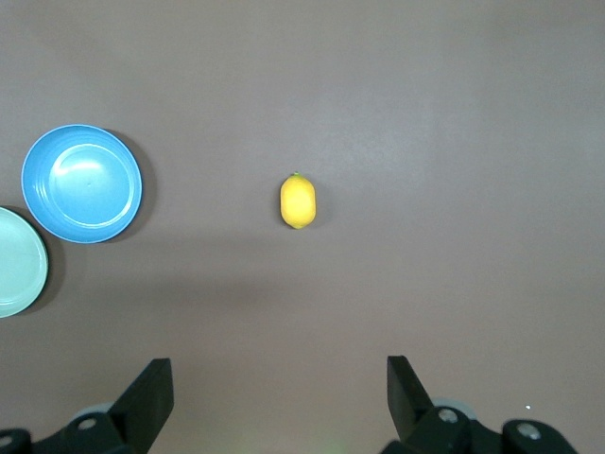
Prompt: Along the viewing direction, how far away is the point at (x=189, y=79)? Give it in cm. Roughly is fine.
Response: 61 cm

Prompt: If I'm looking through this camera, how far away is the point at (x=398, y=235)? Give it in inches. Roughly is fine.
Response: 26 in

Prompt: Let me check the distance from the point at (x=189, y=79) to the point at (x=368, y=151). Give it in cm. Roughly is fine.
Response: 33 cm

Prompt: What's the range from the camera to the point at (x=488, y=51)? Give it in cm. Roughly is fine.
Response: 61 cm

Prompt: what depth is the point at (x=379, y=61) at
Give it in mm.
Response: 614 mm

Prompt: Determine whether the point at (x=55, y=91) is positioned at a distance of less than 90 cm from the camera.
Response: Yes

